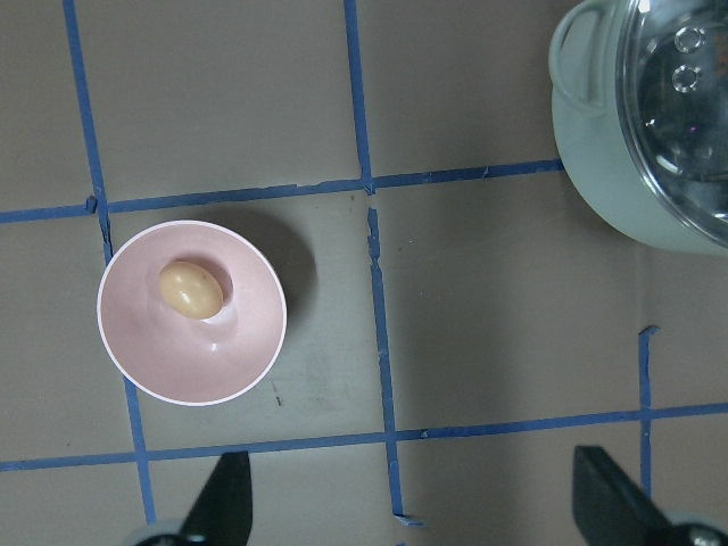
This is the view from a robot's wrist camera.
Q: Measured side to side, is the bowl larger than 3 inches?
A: Yes
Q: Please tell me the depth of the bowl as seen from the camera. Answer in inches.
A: 18.4 inches
